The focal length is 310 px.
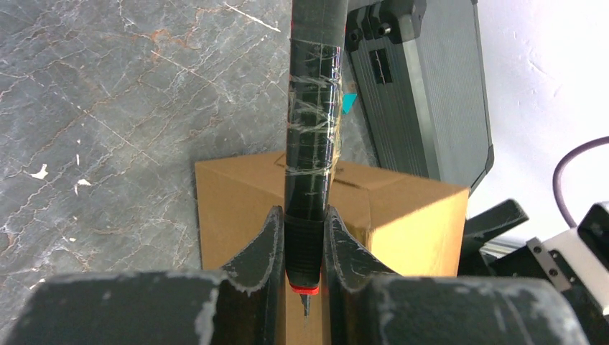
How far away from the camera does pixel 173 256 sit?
280 millimetres

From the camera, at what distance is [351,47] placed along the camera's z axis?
409 mm

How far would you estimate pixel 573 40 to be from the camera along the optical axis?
49.2 centimetres

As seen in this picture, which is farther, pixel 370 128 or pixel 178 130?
pixel 370 128

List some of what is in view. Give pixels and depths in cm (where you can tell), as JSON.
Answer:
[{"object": "black tape-wrapped handle", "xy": [312, 108], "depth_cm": 10.5}, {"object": "teal block", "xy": [348, 103]}]

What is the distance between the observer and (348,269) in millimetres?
77

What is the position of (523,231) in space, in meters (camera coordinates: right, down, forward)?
(0.513, 0.140, 0.737)

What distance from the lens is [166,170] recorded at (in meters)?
0.270

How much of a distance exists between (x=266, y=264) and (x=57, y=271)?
0.226 m

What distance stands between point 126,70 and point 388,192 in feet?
0.723

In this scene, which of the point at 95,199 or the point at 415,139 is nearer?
the point at 95,199

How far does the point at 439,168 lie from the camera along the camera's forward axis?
43.2 centimetres

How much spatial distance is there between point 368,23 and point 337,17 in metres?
0.312

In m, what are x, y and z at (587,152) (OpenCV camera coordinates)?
(0.513, -0.040, 0.567)

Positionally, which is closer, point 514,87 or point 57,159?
point 57,159

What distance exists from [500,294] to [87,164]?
0.891 feet

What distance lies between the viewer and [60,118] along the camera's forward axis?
0.711 feet

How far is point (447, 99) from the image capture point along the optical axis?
0.423 m
